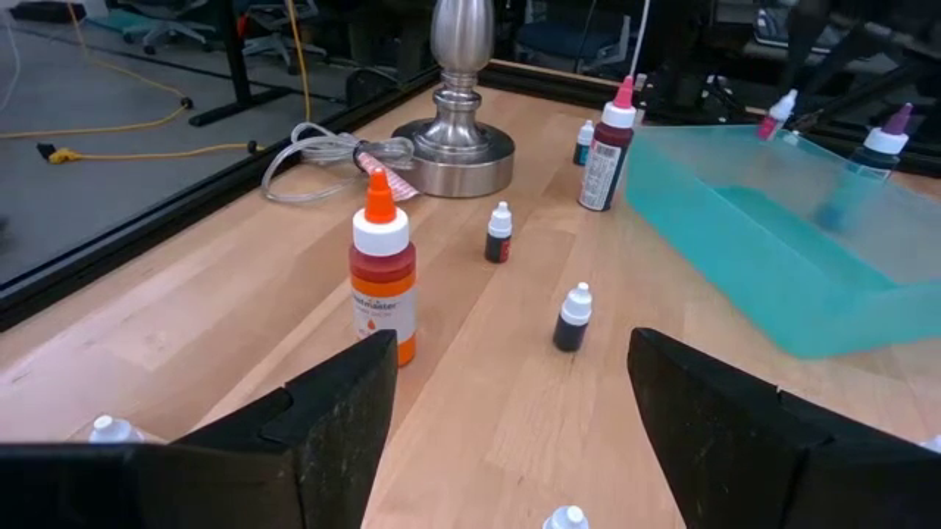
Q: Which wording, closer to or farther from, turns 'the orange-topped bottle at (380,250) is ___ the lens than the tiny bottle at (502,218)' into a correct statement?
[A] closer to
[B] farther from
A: [A] closer to
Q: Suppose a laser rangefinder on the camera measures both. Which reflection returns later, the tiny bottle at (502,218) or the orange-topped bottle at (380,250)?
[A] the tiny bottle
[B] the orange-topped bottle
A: [A] the tiny bottle
